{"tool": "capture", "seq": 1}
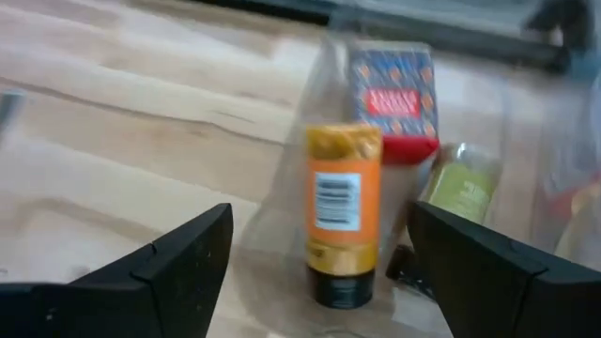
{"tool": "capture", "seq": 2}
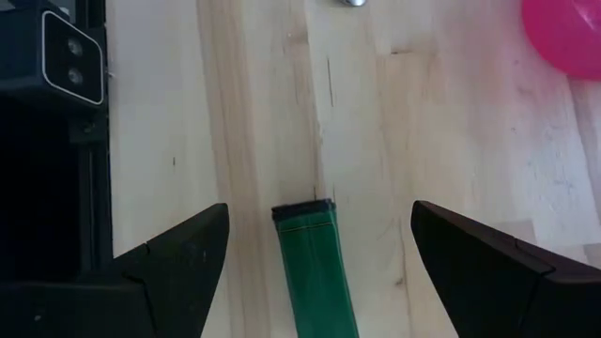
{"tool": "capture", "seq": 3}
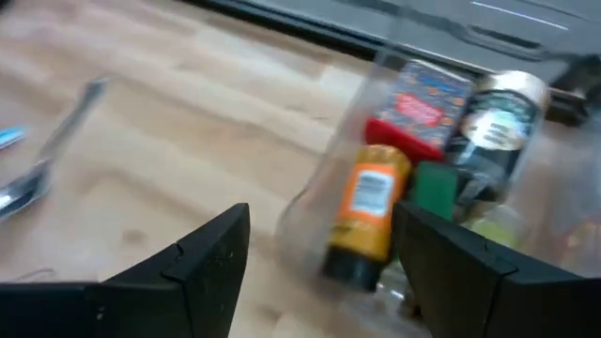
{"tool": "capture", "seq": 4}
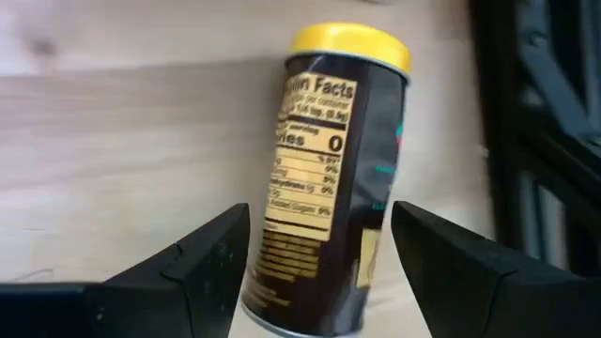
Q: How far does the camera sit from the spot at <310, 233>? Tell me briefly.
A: 10 centimeters from the camera.
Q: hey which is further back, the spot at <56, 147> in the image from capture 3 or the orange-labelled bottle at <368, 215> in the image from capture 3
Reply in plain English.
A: The spot at <56, 147> in the image from capture 3, I'd say.
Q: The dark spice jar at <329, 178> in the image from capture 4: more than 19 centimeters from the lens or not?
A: no
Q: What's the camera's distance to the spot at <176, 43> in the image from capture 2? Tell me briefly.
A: Maybe 21 centimeters.
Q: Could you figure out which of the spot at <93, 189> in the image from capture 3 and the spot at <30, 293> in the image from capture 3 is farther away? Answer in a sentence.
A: The spot at <93, 189> in the image from capture 3 is further away.
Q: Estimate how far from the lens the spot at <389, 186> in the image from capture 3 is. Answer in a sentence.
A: The camera is 23 centimeters from the spot at <389, 186> in the image from capture 3.
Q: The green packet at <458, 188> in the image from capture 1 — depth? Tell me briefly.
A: Estimated at 21 centimeters.
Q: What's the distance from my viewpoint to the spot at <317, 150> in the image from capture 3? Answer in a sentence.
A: It's about 31 centimeters away.
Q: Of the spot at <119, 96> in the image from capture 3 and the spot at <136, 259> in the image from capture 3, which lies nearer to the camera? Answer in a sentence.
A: Pretty sure it's the spot at <136, 259> in the image from capture 3.
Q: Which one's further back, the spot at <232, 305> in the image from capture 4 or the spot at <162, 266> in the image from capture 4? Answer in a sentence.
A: I think the spot at <232, 305> in the image from capture 4.
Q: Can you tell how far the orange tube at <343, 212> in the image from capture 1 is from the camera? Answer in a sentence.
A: Its depth is about 18 centimeters.
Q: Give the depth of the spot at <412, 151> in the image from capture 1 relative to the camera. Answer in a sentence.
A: The depth is 23 centimeters.
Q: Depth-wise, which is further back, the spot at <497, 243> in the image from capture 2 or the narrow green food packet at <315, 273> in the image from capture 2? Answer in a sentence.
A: It's the narrow green food packet at <315, 273> in the image from capture 2.
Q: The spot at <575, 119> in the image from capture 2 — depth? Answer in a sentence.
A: That's 21 centimeters.
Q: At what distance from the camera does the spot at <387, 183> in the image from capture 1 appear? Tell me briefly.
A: 25 centimeters.
